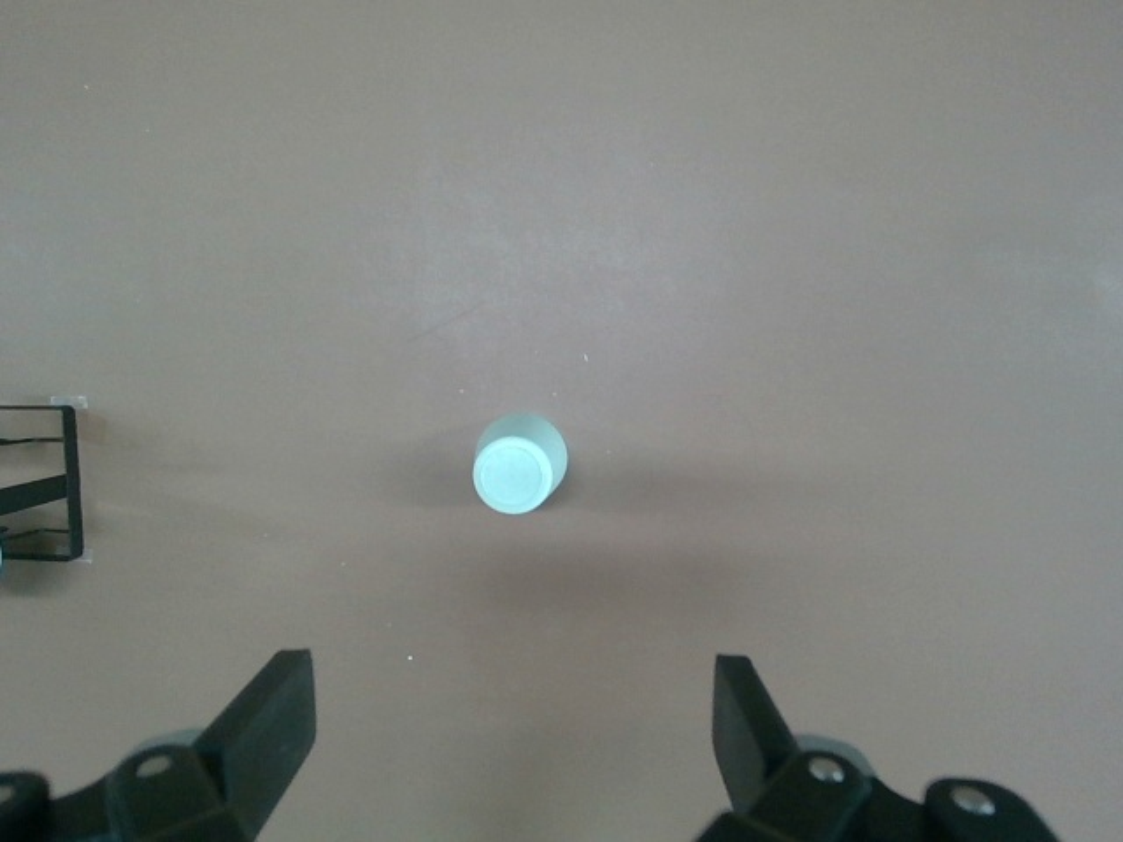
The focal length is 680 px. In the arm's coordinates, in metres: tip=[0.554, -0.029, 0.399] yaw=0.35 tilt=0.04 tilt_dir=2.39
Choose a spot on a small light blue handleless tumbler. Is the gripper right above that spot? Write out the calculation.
Small light blue handleless tumbler: at (520, 451)
Going straight down, the gripper lands at: (555, 470)
Gap right in the picture ≈ -0.025 m
Gap up in the picture ≈ 0.014 m
Picture right, in the arm's axes = (cos(yaw), sin(yaw)) = (cos(0.35), sin(0.35)) = (0.939, 0.343)
Picture up, in the arm's axes = (-sin(yaw), cos(yaw)) = (-0.343, 0.939)
Move = gap right × picture right + gap up × picture up = -0.025 × (0.939, 0.343) + 0.014 × (-0.343, 0.939) = (-0.028, 0.005) m
New position = tip + move = (0.554, -0.029) + (-0.028, 0.005) = (0.526, -0.024) m
Length of the move = √((-0.028)² + 0.005²) = 0.028 m
Lined up (within 0.02 m)? 0.028 ≥ 0.02, so no
